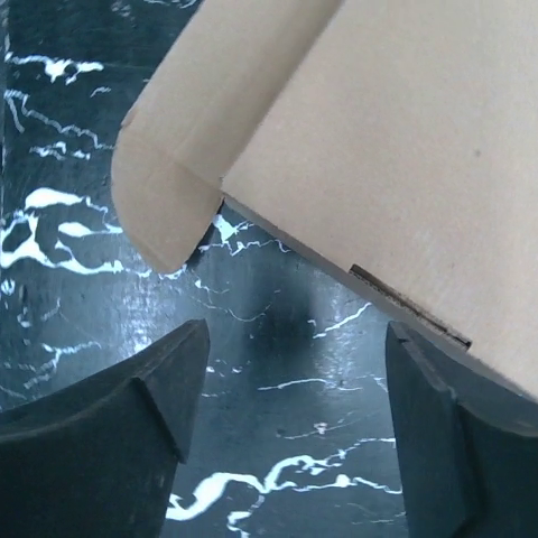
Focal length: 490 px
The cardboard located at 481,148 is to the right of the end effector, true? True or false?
true
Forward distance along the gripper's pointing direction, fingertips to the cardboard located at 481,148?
8.2 centimeters forward.
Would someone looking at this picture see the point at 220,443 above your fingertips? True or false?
False.
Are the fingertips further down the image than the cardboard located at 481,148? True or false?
True.
